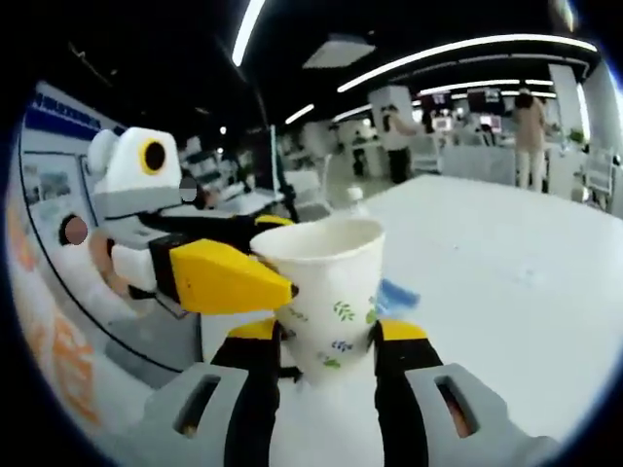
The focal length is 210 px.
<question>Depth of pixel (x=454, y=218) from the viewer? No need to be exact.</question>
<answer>545 mm</answer>
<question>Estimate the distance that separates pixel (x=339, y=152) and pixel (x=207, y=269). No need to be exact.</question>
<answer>4860 mm</answer>
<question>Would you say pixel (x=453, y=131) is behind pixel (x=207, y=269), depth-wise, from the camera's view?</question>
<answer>yes</answer>
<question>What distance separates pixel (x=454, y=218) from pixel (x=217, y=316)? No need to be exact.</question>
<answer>709 mm</answer>
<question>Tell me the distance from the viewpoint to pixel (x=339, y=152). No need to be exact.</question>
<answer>4574 mm</answer>
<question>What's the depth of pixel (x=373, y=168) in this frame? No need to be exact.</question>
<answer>4138 mm</answer>
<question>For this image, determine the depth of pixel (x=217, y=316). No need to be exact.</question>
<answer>413 mm</answer>
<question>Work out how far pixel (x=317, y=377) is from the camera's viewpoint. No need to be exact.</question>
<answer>94 mm</answer>
